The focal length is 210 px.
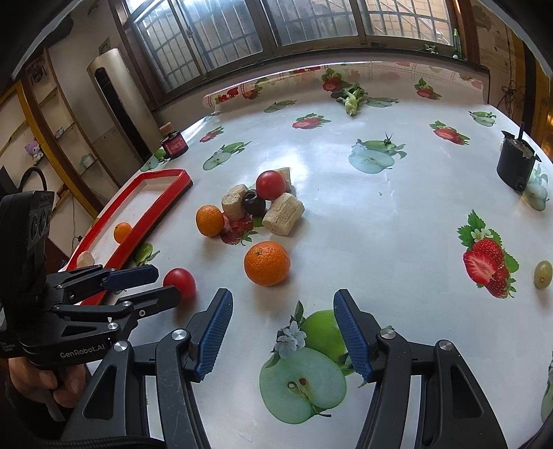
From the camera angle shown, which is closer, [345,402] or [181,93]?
[345,402]

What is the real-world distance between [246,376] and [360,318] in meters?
0.10

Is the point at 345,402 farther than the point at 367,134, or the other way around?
the point at 367,134

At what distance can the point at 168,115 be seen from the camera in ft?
5.38

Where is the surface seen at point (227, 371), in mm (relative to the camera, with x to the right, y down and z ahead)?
(-42, 102, 135)

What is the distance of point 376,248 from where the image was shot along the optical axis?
0.17 meters

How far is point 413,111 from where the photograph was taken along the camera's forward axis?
0.32m

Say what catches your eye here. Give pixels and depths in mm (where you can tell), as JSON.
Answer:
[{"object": "green grape", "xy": [542, 274]}, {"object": "orange", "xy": [266, 263], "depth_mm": 156}, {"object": "black container", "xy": [515, 166]}]

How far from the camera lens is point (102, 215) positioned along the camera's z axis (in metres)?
0.34

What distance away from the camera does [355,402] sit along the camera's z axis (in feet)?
0.33

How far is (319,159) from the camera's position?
0.27 m

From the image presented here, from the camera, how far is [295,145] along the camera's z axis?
316 mm

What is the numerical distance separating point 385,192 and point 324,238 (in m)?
0.09

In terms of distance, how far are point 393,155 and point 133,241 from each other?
0.38 metres

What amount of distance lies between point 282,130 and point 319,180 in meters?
0.19

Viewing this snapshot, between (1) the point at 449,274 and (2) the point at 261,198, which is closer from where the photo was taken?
(1) the point at 449,274

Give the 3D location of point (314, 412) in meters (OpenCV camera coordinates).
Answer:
(0.021, 0.114, 0.103)

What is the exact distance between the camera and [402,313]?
0.422 feet
